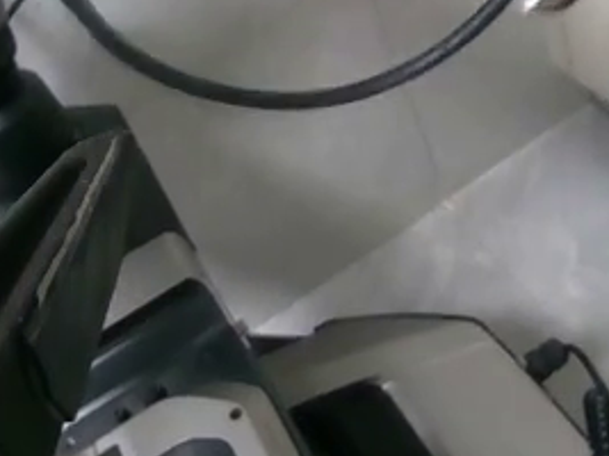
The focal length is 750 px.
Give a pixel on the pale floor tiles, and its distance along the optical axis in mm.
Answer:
[555, 290], 908 mm

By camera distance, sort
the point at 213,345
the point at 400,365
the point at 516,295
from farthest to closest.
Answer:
the point at 516,295
the point at 400,365
the point at 213,345

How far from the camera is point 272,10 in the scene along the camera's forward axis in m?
0.832

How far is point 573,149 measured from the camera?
101.5cm

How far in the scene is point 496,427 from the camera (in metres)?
0.631

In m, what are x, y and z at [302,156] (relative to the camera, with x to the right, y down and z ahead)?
(-0.002, -0.095, 0.970)

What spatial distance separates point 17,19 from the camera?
736mm

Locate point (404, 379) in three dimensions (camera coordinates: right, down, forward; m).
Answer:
(0.092, 0.137, 0.684)

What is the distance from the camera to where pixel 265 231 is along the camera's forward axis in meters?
1.027

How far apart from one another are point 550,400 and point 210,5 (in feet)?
1.725

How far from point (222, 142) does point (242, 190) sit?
0.272 ft

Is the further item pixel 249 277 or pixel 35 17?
pixel 249 277

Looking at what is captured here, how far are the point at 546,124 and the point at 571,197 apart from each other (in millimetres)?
143

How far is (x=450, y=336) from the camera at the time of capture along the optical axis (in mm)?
688

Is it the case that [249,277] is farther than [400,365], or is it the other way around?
[249,277]

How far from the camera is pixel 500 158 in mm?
1070

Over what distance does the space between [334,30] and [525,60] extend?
0.292 meters

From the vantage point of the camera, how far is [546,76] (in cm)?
101.7
